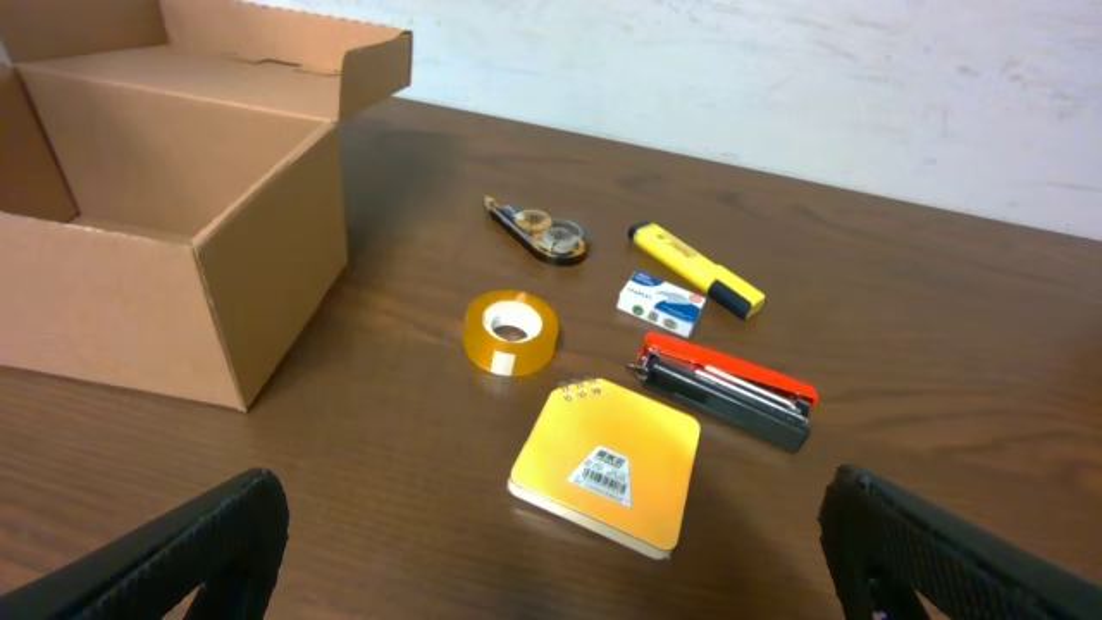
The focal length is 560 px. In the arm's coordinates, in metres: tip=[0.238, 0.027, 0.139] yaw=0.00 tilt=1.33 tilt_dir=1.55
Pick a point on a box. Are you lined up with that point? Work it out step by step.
Box: at (660, 302)
Where the gripper would land, going straight down: below the image
Error right in the image ≈ 0.088 m
Error up in the image ≈ 0.238 m
Image right, in the arm's axes = (cos(yaw), sin(yaw)) = (cos(0.00), sin(0.00)) = (1.000, 0.000)
Image up, in the arm's axes = (-sin(yaw), cos(yaw)) = (0.000, 1.000)
Move = error right × image right + error up × image up = 0.088 × (1.000, 0.000) + 0.238 × (0.000, 1.000) = (0.088, 0.238) m
Target = tip + move = (0.238, 0.027) + (0.088, 0.238) = (0.326, 0.265) m
Length of the move = √(0.088² + 0.238²) = 0.254 m
Lined up (within 0.02 m)? 0.254 ≥ 0.02, so no
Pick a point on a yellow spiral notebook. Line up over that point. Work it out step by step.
Yellow spiral notebook: at (603, 471)
Where the gripper would land, going straight down: below the image
Error right in the image ≈ 0.042 m
Error up in the image ≈ 0.108 m
Image right, in the arm's axes = (cos(yaw), sin(yaw)) = (cos(0.00), sin(0.00)) = (1.000, 0.000)
Image up, in the arm's axes = (-sin(yaw), cos(yaw)) = (0.000, 1.000)
Move = error right × image right + error up × image up = 0.042 × (1.000, 0.000) + 0.108 × (0.000, 1.000) = (0.042, 0.108) m
Target = tip + move = (0.238, 0.027) + (0.042, 0.108) = (0.280, 0.135) m
Length of the move = √(0.042² + 0.108²) = 0.116 m
Lined up already (within 0.02 m)? 0.116 ≥ 0.02, so no
